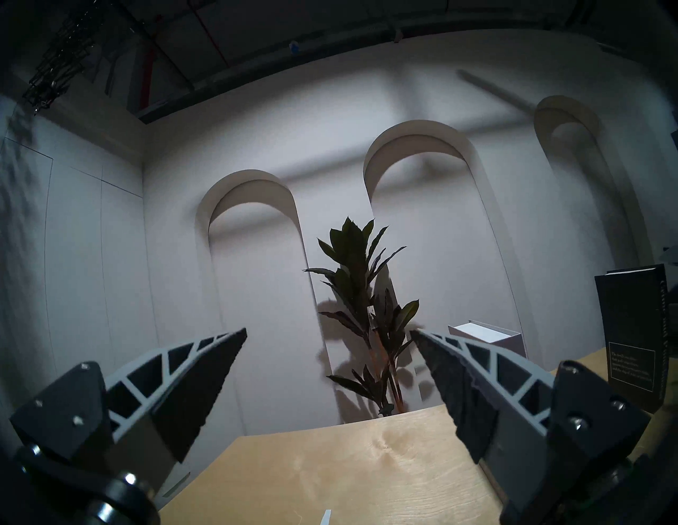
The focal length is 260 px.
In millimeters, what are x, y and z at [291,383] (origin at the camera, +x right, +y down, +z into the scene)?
(-288, 862, 1760)

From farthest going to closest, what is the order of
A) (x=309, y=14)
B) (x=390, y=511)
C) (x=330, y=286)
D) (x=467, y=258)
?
1. (x=309, y=14)
2. (x=467, y=258)
3. (x=330, y=286)
4. (x=390, y=511)

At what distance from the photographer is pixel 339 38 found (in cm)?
185.1

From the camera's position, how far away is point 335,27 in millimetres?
3165

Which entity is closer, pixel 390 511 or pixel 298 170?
pixel 390 511

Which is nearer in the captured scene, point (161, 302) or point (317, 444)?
point (317, 444)

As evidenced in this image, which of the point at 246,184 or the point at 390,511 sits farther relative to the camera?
the point at 246,184

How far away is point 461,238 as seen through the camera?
1.747 meters

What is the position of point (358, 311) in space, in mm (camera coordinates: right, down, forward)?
(142, 275, 1400)

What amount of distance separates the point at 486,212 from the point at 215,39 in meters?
3.938

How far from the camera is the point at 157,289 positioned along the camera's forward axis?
1.797 m

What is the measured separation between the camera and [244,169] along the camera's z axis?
6.061 ft

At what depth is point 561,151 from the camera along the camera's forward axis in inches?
67.26

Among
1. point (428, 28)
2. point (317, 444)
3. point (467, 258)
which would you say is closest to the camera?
point (317, 444)

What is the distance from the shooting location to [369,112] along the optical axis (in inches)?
69.75

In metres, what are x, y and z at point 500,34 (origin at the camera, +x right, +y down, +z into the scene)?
(1.449, -1.949, 1.717)

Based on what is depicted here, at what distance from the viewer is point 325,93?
72.69 inches

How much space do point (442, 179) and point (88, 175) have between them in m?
2.438

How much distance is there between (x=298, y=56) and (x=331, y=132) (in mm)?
817

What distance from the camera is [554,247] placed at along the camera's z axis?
146.1 cm

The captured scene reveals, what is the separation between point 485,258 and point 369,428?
149.7 cm

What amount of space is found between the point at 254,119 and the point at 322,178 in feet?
2.504

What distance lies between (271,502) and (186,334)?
1595 millimetres
